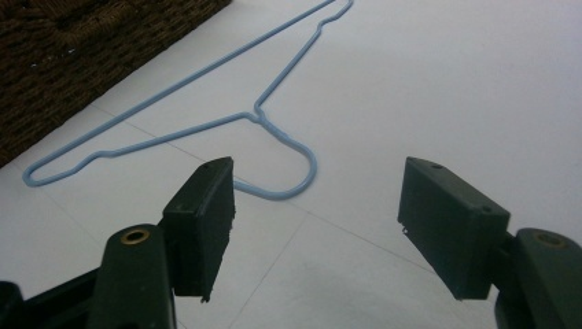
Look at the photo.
> Between the surface at 430,198 and the surface at 369,211, how far is it? A rough figure will do.
Estimated: 0.10 m.
> how far apart the surface at 345,119 and the surface at 21,113
A rough figure will do.
I'd say 0.31 m.
> In the actual world, the surface at 511,280 is how far from the surface at 487,98? A rough figure will do.
I'd say 0.20 m.
> does the surface at 345,119 sit closer to the lens than the surface at 158,135 does
Return a boolean.
True
> How far into the scene is the surface at 487,98, counting from the camera? A rough figure will do.
0.22 m.
> Which is the far one, the surface at 369,211 or the surface at 430,198?
The farther one is the surface at 369,211.
> For this photo, is the surface at 511,280 or the surface at 21,113 closer to the camera?
I'd say the surface at 511,280.
